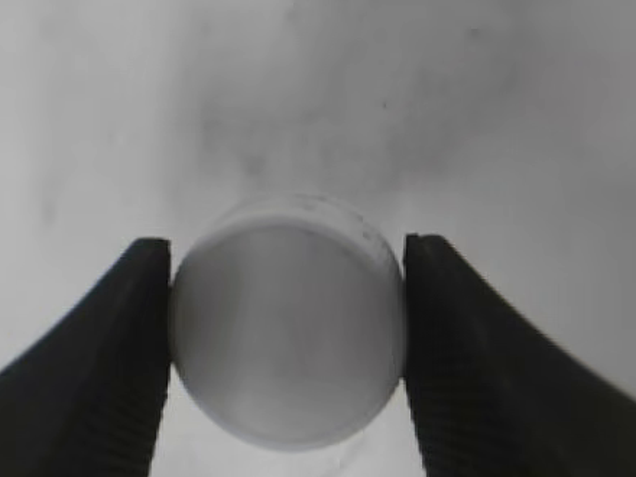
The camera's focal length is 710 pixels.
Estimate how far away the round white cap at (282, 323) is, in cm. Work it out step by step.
Real size ≈ 3.5 cm
Edges: (171, 323), (405, 323)
Apparent size = 405 - 171 = 234 px
Distance from the camera = focal length * real size / apparent size = 710 * 3.5 / 234 = 10.6 cm
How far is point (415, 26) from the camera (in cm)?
13.6
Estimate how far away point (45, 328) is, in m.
0.154
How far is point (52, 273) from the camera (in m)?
0.151
